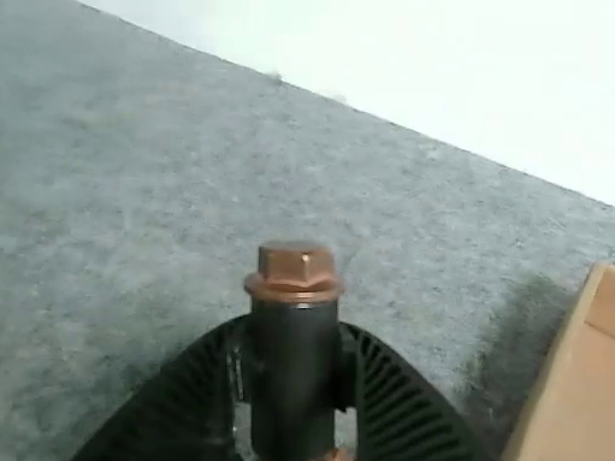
The camera is separated from the spot at column 415, row 424 by 9.2 cm.
The distance from the camera to the spot at column 219, row 454 is 8.8 cm.
Between the spot at column 415, row 424 and the spot at column 118, row 278, the distance is 20.5 cm.
In camera coordinates, the spot at column 518, row 214 has a depth of 37.5 cm.
The spot at column 261, row 100 sits 44.0 cm from the camera.
Of the two, the spot at column 380, row 267 and the spot at column 118, row 278, the one nearest the camera is the spot at column 118, row 278.
In this image, the depth of the spot at column 577, row 361 is roughly 27.4 cm.
